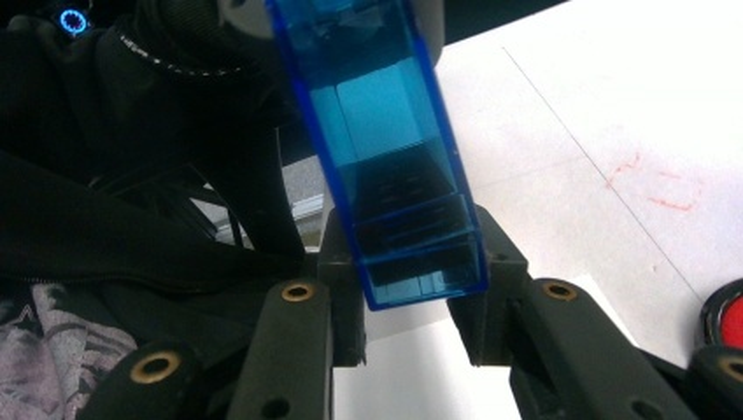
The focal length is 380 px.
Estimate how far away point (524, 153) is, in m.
0.277
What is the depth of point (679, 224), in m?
0.199
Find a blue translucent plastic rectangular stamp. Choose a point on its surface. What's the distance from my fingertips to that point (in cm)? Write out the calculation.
Where the fingertips would meet: at (400, 231), depth ≈ 11.2 cm
Blue translucent plastic rectangular stamp: at (351, 44), depth ≈ 6.8 cm
Forward = object depth - fingertip depth = 6.8 - 11.2 = -4.4 cm
Right of the fingertips ≈ -1.2 cm
Down from the fingertips ≈ -3.6 cm
Distance = √(forward² + right² + down²) = √((-4.4)² + (-1.2)² + (-3.6)²) = 5.8 cm
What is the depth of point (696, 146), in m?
0.228
